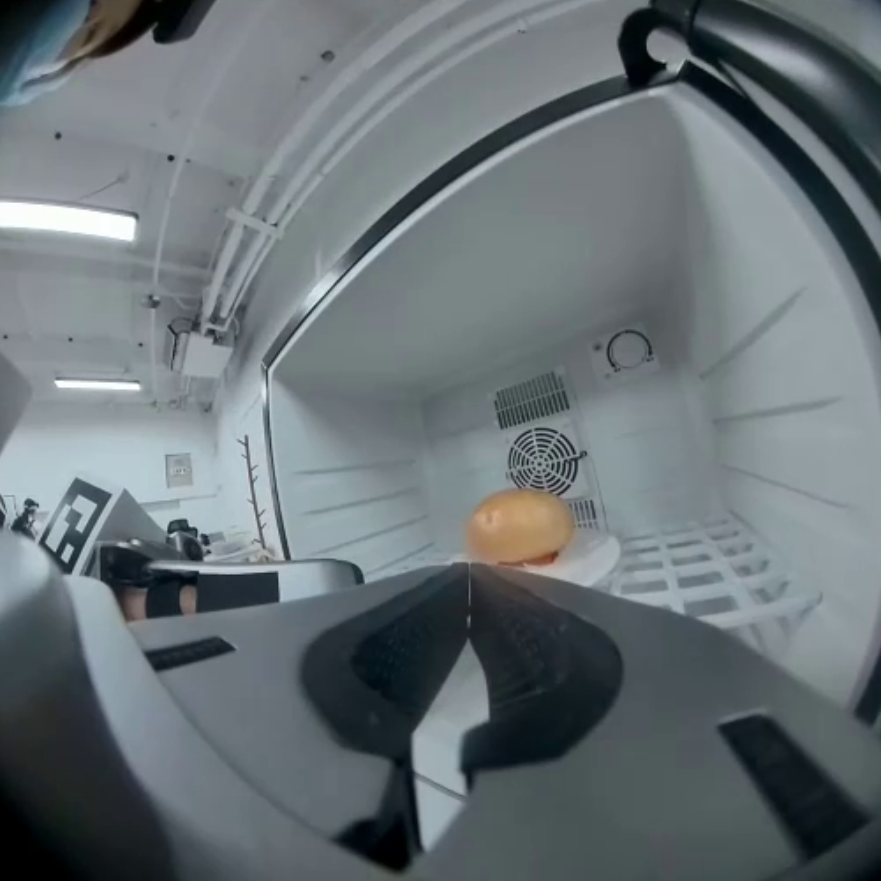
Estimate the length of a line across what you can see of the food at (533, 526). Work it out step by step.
True size ≈ 8.5 cm
Opposite edges: (467, 526), (573, 526)
Apparent size = 573 − 467 = 106 px
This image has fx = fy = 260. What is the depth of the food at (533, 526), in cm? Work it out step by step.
Distance from the camera = focal length × true size ÷ apparent size = 260 × 8.5 ÷ 106 = 20.8 cm
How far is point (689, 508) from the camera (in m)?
0.214
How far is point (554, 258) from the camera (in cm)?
16.3
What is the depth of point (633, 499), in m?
0.245
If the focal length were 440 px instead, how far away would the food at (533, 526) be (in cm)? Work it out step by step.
Distance from the camera = focal length × true size ÷ apparent size = 440 × 8.5 ÷ 106 = 35.3 cm
